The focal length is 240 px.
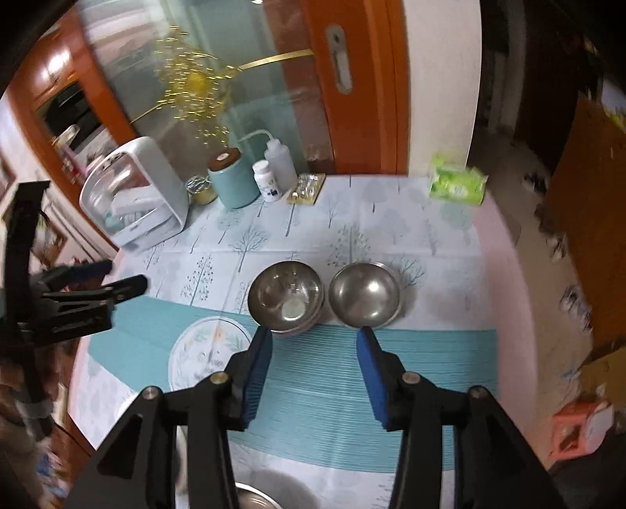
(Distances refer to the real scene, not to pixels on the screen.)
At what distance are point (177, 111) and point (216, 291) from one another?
53.3cm

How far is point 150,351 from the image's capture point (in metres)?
0.410

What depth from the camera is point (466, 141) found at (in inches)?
16.48

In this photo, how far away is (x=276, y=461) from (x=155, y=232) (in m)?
0.618

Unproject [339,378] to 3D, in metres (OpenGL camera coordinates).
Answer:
(0.037, -0.163, -0.331)

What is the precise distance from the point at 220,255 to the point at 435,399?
0.518 m

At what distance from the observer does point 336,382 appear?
329 mm

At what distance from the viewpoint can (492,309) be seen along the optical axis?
1.073 ft

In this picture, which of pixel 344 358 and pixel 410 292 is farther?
pixel 410 292

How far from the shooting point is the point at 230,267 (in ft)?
1.595

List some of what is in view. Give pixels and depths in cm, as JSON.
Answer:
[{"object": "white pill bottle", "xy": [266, 179], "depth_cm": 51.8}, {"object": "squeeze bottle", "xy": [279, 164], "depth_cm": 52.7}, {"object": "teal canister", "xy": [233, 178], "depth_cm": 51.4}, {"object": "green tissue pack", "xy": [456, 184], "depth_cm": 44.2}, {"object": "flat packet", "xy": [307, 188], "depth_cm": 56.4}, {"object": "white dish rack", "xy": [137, 195], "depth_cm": 48.4}]

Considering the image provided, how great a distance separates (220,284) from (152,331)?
0.207 meters

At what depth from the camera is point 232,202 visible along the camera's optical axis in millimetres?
570

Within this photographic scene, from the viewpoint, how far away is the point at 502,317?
31.4 cm

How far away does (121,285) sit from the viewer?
14.9cm

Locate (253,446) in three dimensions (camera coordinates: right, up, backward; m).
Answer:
(-0.094, -0.275, -0.291)

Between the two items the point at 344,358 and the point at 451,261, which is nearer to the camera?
the point at 344,358

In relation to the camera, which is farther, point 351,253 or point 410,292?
point 351,253
